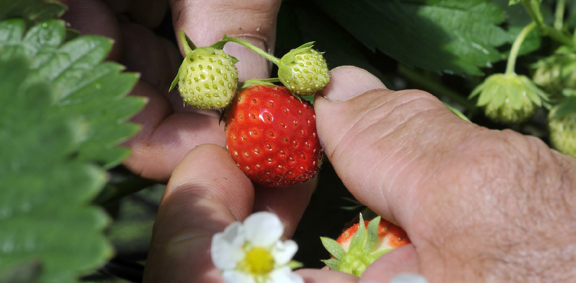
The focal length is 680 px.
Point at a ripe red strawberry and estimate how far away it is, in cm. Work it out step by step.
Pixel: (273, 135)
Edge pixels: (243, 85), (303, 182)
Size in the image = √((303 - 243)² + (182 - 85)²) = 114 px
Physical size ≈ 3.2 cm
Depth = focal length × physical size / size in the image = 680 × 3.2 / 114 = 19.1 cm
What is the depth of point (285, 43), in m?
0.250
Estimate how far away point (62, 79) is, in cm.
14.4
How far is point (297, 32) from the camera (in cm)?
25.4
